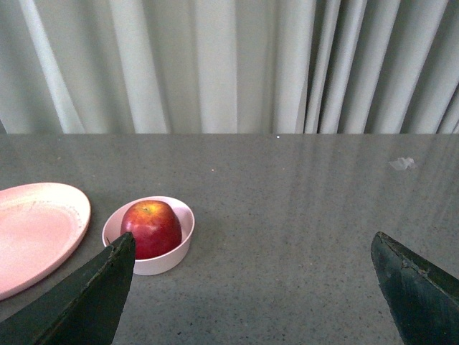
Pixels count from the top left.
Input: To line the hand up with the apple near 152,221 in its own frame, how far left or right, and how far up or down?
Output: Go 10.4cm left and 15.4cm down.
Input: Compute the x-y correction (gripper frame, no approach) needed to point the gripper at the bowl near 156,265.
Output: Shift 9.9cm left and 20.3cm down.
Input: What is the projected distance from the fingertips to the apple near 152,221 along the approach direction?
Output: Approximately 20.0cm.
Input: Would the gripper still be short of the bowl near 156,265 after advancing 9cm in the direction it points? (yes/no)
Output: yes
